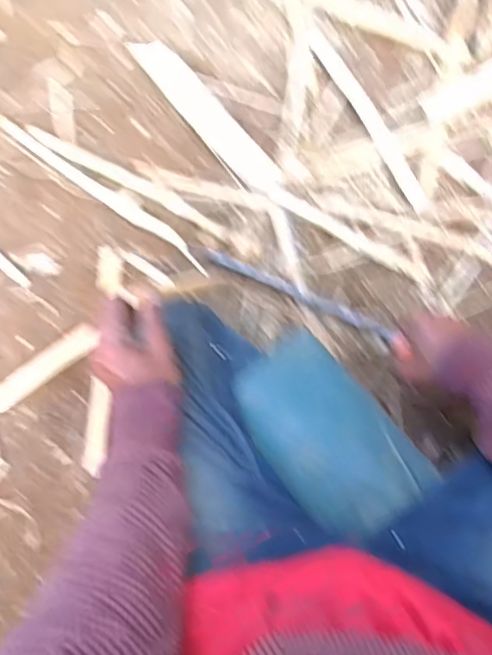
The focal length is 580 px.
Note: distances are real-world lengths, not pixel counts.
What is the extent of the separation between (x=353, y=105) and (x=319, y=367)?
330mm

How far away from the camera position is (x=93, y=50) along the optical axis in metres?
0.74

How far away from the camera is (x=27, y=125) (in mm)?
725

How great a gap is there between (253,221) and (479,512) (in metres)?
0.39

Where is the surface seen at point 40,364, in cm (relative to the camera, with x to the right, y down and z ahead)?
(-24.2, 4.3, 69.3)

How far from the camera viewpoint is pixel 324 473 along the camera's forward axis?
1.872 ft

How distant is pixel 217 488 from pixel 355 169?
40.9 centimetres

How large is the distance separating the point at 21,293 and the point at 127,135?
236mm

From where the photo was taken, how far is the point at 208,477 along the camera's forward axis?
0.49m

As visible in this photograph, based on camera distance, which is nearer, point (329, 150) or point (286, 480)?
point (286, 480)

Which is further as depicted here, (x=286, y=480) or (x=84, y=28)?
(x=84, y=28)

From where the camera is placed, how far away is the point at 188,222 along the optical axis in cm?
69.9

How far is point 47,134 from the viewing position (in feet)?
2.38

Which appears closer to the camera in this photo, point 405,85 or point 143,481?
point 143,481

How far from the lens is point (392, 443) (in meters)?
0.58

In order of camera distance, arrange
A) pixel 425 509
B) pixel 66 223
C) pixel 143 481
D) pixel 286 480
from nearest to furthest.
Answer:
pixel 143 481, pixel 425 509, pixel 286 480, pixel 66 223

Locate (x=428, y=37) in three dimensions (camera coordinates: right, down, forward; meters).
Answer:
(0.228, -0.362, 0.700)

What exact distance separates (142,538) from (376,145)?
0.51m

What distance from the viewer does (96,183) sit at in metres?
0.72

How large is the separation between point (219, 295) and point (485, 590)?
40.6 cm

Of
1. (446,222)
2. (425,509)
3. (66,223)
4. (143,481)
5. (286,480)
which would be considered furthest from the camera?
(66,223)

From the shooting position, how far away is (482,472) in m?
0.50

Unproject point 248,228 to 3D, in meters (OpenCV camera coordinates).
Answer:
(0.004, -0.118, 0.682)
